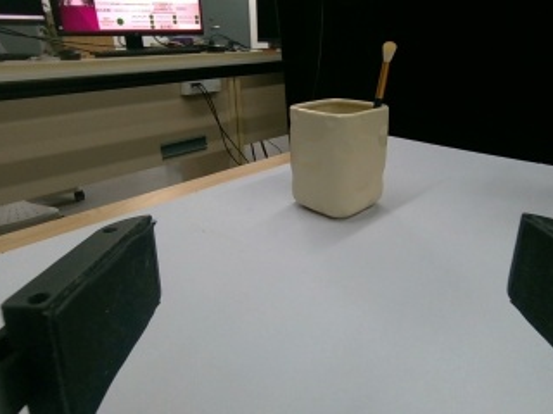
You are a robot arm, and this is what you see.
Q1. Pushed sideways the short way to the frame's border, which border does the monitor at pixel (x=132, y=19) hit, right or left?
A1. left

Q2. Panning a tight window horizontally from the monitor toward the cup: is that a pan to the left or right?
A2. right

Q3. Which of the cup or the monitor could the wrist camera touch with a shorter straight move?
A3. the cup

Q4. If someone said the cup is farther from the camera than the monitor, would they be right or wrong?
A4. wrong

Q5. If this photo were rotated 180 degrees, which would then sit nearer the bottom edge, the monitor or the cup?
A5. the monitor

